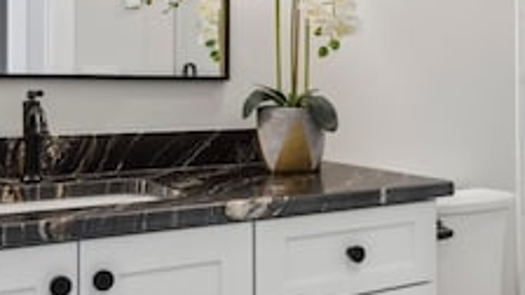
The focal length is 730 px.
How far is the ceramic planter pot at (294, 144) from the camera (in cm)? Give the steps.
Opposite edges: (256, 135), (326, 135)
Actual span ~ 16.3 cm
Span in pixels = 326 - 256 = 70 px
Depth = focal length * actual span / span in pixels = 730 * 16.3 / 70 = 170.0 cm
